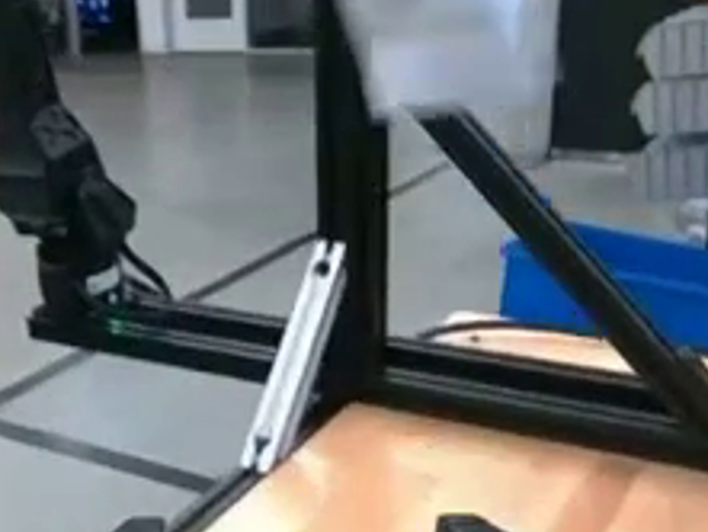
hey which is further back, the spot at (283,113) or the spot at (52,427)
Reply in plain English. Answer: That would be the spot at (283,113).
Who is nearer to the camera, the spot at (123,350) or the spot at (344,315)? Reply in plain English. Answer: Going with the spot at (344,315).
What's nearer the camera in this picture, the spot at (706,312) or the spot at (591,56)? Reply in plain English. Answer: I'd say the spot at (706,312).
